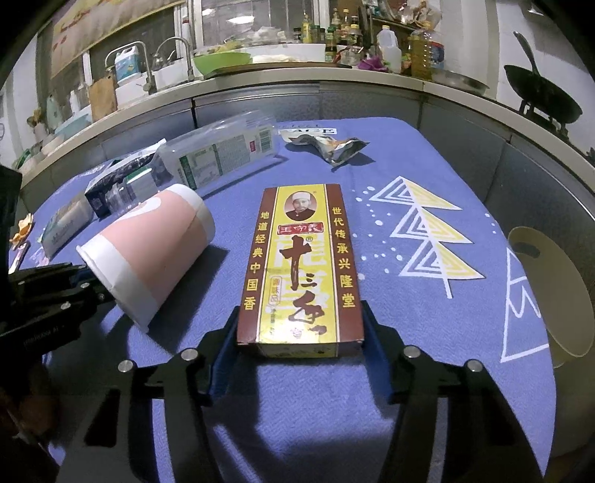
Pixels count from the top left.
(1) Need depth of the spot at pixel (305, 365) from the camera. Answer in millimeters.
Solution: 103
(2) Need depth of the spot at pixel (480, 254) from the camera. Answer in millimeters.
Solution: 137
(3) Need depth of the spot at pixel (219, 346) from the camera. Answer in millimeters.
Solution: 81
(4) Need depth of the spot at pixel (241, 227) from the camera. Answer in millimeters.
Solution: 175
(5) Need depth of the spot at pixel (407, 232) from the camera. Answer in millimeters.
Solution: 160
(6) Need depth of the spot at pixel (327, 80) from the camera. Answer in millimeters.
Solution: 521
